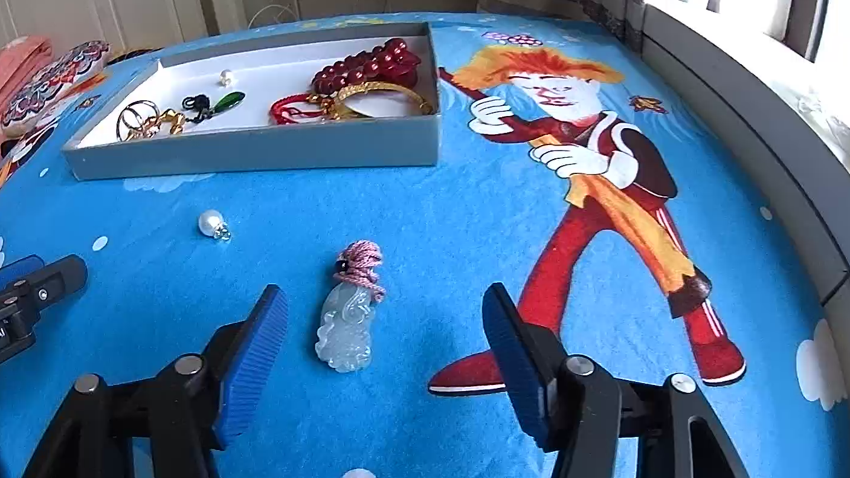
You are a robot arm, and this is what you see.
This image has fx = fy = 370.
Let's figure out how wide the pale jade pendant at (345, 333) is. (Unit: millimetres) It measures about 20 mm.
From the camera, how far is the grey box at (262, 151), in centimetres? 20.6 cm.
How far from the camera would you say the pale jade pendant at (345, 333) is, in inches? The depth is 5.1 in.
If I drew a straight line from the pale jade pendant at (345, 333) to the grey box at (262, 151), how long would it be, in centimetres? Somewhere around 12.2 cm.
